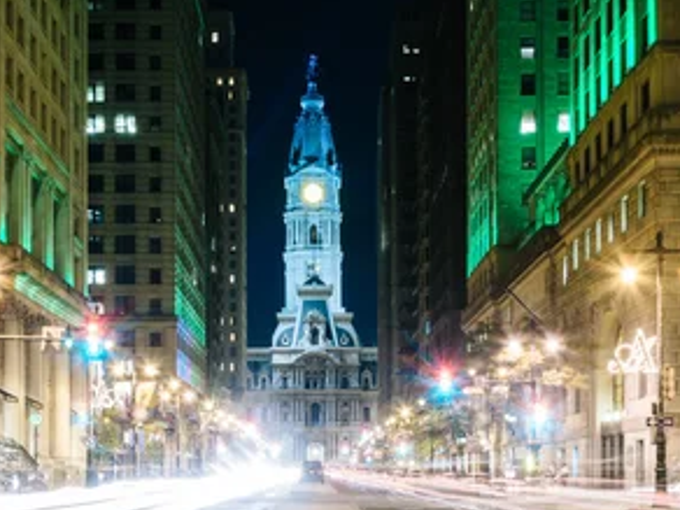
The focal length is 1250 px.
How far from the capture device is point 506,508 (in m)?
43.7

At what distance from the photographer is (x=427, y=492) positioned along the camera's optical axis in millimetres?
65283

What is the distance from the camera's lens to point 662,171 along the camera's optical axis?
195ft

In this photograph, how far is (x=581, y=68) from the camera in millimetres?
79942

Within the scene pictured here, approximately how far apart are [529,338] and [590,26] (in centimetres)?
1960

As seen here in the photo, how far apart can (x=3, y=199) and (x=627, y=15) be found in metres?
35.5

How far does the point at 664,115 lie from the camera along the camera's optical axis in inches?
2349

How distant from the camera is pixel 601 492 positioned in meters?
57.8

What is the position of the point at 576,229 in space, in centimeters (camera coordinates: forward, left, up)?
(7668, -1431, 151)

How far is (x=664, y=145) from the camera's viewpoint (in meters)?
59.1

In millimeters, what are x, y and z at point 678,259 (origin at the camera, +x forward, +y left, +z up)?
(59347, -15856, -254)

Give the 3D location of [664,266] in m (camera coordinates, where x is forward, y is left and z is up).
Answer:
(59.56, -15.27, -0.58)

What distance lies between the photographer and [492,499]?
5478 cm

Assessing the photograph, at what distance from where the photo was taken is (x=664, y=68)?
60.6 metres
